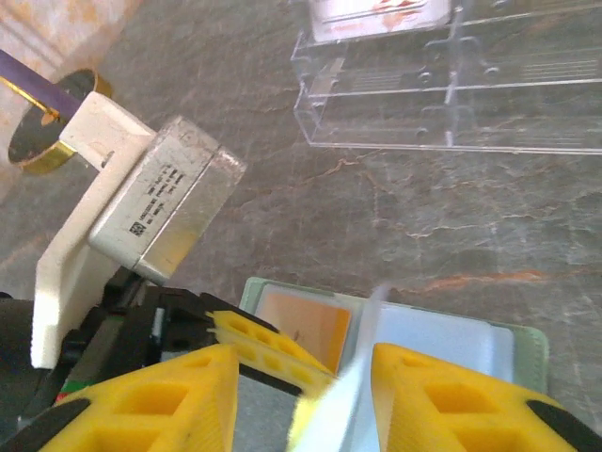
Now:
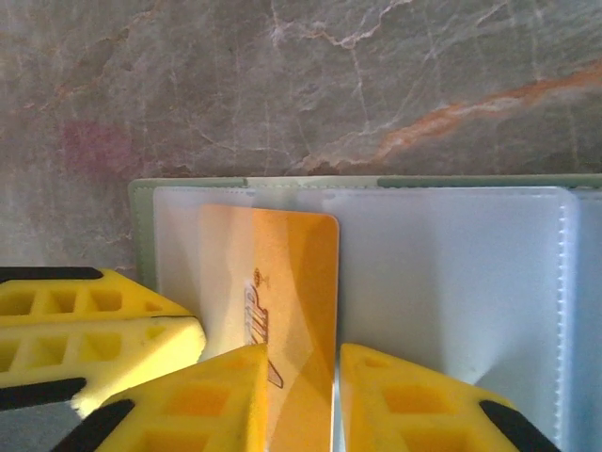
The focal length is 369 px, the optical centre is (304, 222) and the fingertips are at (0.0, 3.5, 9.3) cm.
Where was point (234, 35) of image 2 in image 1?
[348, 214]
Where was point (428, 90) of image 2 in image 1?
[452, 266]
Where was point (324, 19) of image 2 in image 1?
[404, 222]
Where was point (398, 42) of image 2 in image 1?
[440, 243]
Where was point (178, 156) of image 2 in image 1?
[291, 267]
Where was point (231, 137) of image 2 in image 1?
[335, 264]
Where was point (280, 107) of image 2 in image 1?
[371, 256]
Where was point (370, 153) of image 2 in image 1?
[420, 288]
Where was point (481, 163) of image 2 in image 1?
[475, 302]
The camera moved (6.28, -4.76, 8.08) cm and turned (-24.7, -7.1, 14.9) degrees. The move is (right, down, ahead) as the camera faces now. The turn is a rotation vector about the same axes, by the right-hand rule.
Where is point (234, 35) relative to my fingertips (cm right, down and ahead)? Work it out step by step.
Same point in image 1: (348, 214)
Lens distortion: small
Corrected for the turn = (348, 214) rotated by (24.7, 7.1, -14.9) degrees = (377, 22)
Disparity in x = 377 - 234 = 143 px
Pixels from centre = 377 - 304 = 73 px
Depth = (focal length * move right - pixels from centre * move ahead) / disparity = (369 * 6.28 - 73 * 8.08) / 143 = (2317.32 - 589.84) / 143 = 1727.48 / 143 = 12.1 cm
Right of the camera = (x - centre x) * depth / focal length = (234 - 304) * 12.1 / 369 = -2.3 cm
Down from the camera = (y - centre y) * depth / focal length = (35 - 222) * 12.1 / 369 = -6.1 cm
Offset = (right, down, depth) - fingertips = (-2.3, -6.1, 12.1) - (0.0, 3.5, 9.3) = (-2.3, -9.6, 2.8) cm
Would closing now pinch that exact spot? no
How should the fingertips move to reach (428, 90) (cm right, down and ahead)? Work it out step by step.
Same point in image 1: (452, 266)
Lens distortion: small
Corrected for the turn = (452, 266) rotated by (24.7, 7.1, -14.9) degrees = (506, 49)
Disparity in x = 506 - 428 = 78 px
Pixels from centre = 506 - 304 = 202 px
Depth = (focal length * move right - pixels from centre * move ahead) / disparity = (369 * 6.28 - 202 * 8.08) / 78 = (2317.32 - 1632.16) / 78 = 685.16 / 78 = 8.8 cm
Right of the camera = (x - centre x) * depth / focal length = (428 - 304) * 8.8 / 369 = 3.0 cm
Down from the camera = (y - centre y) * depth / focal length = (90 - 222) * 8.8 / 369 = -3.1 cm
Offset = (right, down, depth) - fingertips = (3.0, -3.1, 8.8) - (0.0, 3.5, 9.3) = (3.0, -6.6, -0.5) cm
Would closing now pinch that exact spot? no
